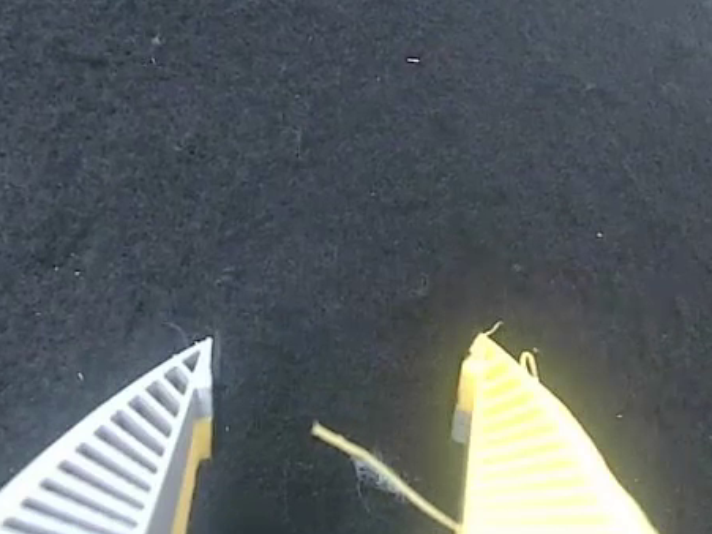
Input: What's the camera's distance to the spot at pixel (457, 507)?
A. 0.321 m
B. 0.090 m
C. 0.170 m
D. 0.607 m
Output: C
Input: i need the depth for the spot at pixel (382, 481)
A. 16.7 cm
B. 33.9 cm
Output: A
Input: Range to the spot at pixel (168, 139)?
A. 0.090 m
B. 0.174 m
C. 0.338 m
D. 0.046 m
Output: B
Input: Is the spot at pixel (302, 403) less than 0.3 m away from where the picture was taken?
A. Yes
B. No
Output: A
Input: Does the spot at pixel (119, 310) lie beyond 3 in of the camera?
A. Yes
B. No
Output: A
